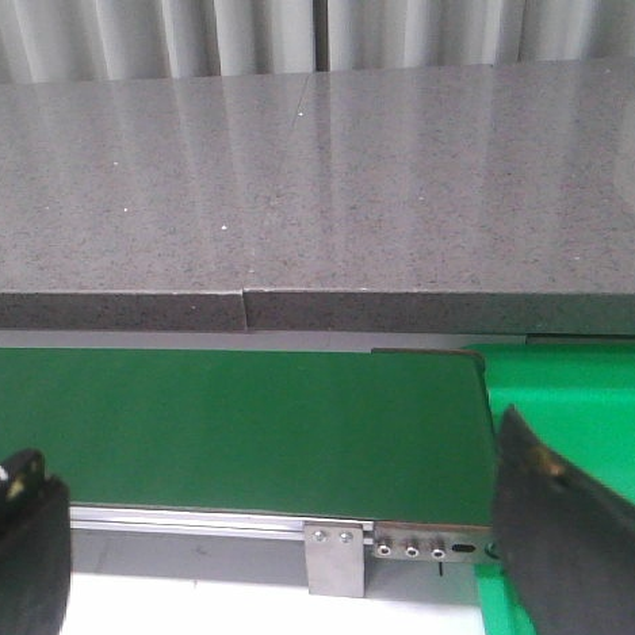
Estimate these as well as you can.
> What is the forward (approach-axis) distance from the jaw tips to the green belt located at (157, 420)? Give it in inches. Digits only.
11.8
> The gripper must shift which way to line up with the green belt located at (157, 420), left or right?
left
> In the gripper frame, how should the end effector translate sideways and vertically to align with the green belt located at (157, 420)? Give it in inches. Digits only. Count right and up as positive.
[-3.0, -6.3]
